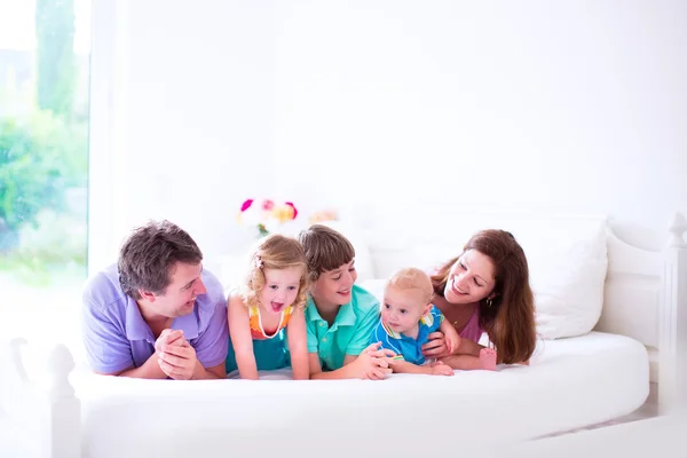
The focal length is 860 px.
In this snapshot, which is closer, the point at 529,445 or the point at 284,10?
the point at 529,445

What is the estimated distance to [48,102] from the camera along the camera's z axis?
12.3 feet

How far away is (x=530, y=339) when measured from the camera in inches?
88.2

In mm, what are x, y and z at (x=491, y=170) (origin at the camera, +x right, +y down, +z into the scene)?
(534, -212, 3086)

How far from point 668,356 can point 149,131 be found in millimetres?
2385

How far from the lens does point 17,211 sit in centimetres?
372

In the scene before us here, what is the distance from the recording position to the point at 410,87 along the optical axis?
344cm

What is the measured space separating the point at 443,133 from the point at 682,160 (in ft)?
3.27

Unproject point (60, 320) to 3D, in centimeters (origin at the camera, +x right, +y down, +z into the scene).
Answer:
(-125, 40, 378)

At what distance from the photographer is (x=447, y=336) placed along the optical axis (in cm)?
222

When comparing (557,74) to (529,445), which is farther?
(557,74)

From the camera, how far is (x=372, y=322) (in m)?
2.21

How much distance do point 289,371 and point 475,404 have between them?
0.50m

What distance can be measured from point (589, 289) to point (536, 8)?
3.24 feet

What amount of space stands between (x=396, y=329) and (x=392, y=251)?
121 centimetres

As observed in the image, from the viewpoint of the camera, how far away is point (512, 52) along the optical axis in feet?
9.90

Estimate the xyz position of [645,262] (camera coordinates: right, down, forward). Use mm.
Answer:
(936, 105, 2658)

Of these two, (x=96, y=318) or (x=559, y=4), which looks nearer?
(x=96, y=318)

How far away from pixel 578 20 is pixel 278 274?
145 cm

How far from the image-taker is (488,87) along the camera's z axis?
310 cm

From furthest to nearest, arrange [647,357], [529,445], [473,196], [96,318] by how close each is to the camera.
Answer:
1. [473,196]
2. [647,357]
3. [96,318]
4. [529,445]

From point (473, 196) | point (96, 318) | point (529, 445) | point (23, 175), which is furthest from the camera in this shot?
point (23, 175)

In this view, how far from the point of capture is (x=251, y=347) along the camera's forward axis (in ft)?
6.82
